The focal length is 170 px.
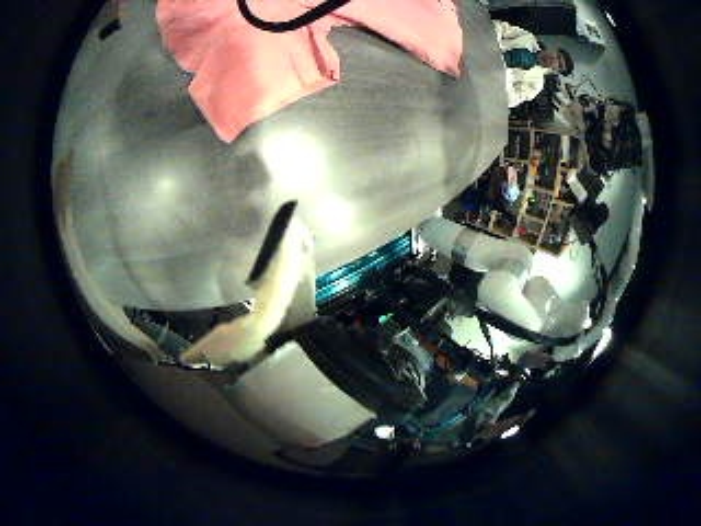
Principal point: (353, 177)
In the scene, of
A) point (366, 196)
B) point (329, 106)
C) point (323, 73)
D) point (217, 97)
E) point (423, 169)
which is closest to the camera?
point (217, 97)

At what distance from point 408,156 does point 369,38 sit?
192mm

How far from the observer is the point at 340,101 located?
192 mm

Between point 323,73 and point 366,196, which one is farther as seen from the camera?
point 366,196

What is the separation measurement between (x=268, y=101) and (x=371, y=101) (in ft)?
0.428

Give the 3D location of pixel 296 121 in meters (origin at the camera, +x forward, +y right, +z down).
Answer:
(0.173, -0.062, -0.062)

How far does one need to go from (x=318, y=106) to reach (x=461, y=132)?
33.0 cm

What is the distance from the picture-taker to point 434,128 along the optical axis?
0.285 metres

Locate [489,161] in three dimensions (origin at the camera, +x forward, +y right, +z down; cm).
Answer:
(46.9, 47.3, -5.7)

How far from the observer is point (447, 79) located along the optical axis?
286 mm

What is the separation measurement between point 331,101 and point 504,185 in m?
1.765

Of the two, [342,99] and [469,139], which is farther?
[469,139]

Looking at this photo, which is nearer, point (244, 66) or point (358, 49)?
point (244, 66)

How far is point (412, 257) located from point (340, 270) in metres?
0.249

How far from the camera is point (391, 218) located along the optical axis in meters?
0.271

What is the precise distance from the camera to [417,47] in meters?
0.217

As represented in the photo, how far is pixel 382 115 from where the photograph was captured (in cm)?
22.4

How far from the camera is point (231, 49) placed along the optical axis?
0.107 m

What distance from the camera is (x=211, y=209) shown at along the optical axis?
5.60 inches

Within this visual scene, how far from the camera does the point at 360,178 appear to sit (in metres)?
0.227

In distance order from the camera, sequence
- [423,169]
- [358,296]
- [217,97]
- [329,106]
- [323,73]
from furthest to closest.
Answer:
1. [358,296]
2. [423,169]
3. [329,106]
4. [323,73]
5. [217,97]

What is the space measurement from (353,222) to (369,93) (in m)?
0.182

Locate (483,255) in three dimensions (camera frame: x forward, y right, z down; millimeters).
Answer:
(291, 295, 177)
